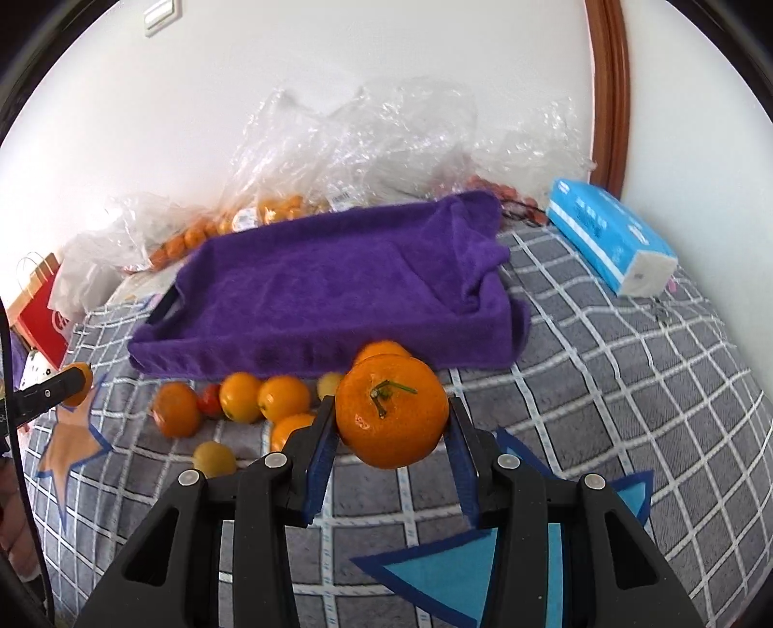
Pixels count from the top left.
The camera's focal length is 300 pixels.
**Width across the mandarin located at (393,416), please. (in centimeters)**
4.0 centimeters

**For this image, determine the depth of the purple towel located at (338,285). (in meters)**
0.272 meters

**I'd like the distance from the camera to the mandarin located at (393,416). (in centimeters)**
9.4 centimeters

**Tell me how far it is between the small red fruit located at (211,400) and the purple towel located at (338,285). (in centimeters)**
15.2 centimeters

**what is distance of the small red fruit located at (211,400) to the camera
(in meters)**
0.173 meters

